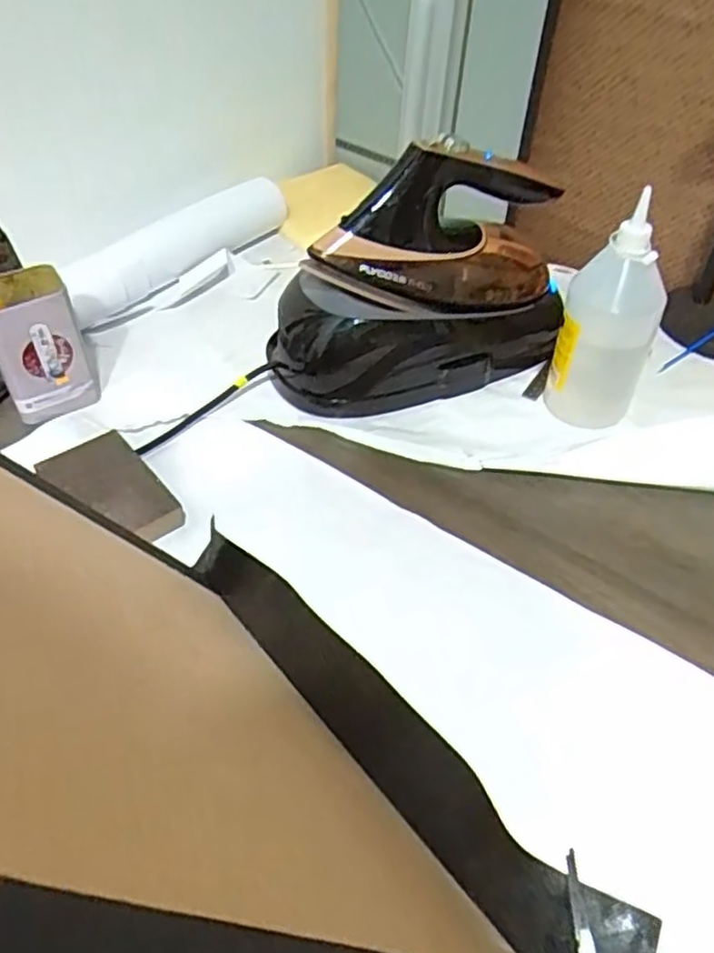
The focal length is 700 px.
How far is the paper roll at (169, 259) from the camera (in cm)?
81.7
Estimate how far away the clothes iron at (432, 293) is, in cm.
63.7
